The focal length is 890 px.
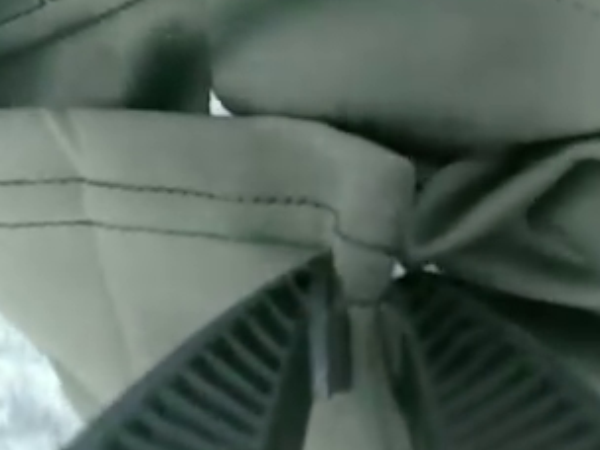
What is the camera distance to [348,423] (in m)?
0.13

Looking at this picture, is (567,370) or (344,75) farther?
(344,75)

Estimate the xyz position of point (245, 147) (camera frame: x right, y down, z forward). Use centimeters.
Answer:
(-0.8, -1.1, 12.6)

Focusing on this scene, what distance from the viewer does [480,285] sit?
0.13m

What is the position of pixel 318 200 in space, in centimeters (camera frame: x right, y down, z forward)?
(0.3, -0.3, 12.6)

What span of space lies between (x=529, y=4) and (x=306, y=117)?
3.6cm

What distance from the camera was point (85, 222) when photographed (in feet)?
0.44

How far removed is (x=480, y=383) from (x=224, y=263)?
0.150ft

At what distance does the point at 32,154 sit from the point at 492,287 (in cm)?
6.9

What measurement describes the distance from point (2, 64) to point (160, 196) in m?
0.04

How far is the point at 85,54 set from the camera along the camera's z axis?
0.496ft

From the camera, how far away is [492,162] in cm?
12.3

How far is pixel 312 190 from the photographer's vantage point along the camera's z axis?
0.411 ft

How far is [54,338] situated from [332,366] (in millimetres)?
50

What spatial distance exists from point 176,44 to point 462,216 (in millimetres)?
59

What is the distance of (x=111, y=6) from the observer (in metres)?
0.15

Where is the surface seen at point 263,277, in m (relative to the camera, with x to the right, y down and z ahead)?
(-0.005, 0.008, 0.133)

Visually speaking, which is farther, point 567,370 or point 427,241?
point 427,241

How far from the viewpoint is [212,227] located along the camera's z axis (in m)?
0.13

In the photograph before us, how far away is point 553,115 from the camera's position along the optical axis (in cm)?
11.6

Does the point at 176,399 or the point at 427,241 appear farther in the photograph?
the point at 427,241
